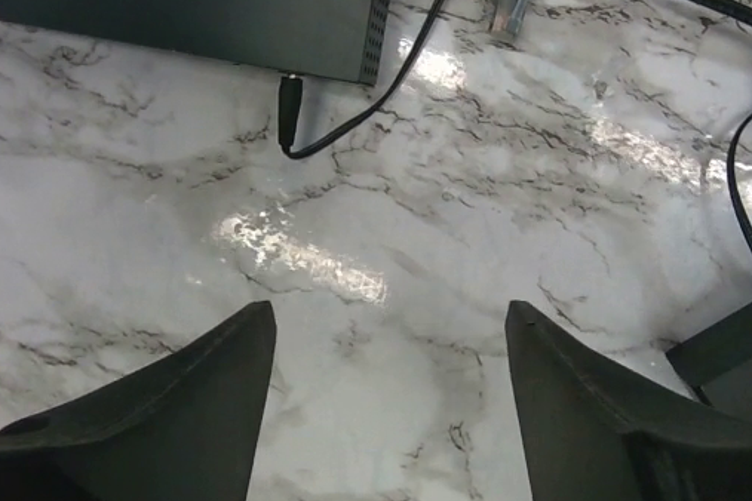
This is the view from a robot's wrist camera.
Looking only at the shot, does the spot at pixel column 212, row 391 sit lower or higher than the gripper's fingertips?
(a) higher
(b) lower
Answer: b
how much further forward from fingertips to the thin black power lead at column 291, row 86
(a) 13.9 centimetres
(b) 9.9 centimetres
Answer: b
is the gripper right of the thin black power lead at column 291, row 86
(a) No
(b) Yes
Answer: b
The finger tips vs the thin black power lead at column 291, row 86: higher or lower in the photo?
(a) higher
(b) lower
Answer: b
